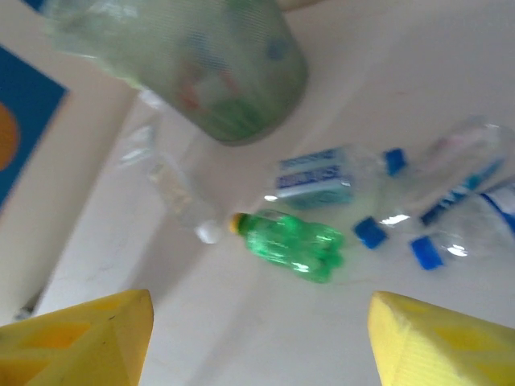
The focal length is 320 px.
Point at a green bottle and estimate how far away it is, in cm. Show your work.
Position in the image: (299, 245)
Edges: (279, 265), (295, 217)
Span in pixels = sqrt((295 - 279)**2 + (265 - 217)**2) = 51 px
Actual span ~ 5.5 cm
Depth = focal length * actual span / span in pixels = 320 * 5.5 / 51 = 34.5 cm
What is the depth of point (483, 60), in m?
0.36
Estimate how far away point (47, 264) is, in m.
0.73
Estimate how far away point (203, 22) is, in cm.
33.8
